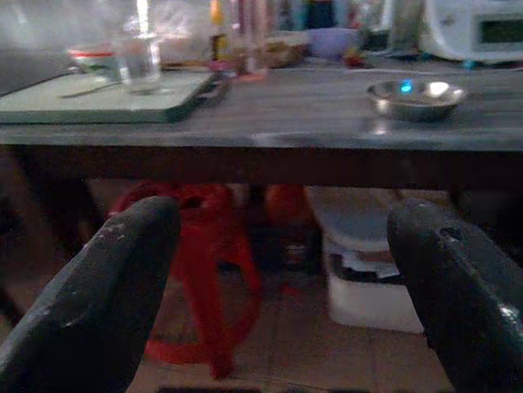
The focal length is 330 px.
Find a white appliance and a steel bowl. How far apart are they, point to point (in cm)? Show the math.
White appliance: pixel (478, 30), depth ≈ 67.9 cm
Steel bowl: pixel (436, 96), depth ≈ 50.6 cm
Difference in the image plane ≈ 25.5 cm
Depth difference = 67.9 − 50.6 = 17.3 cm
Total distance = √(difference in the image plane² + depth difference²) = √(25.5² + 17.3²) = 30.8 cm
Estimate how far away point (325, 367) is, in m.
0.89
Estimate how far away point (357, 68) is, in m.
0.74
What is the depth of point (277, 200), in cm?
102.7
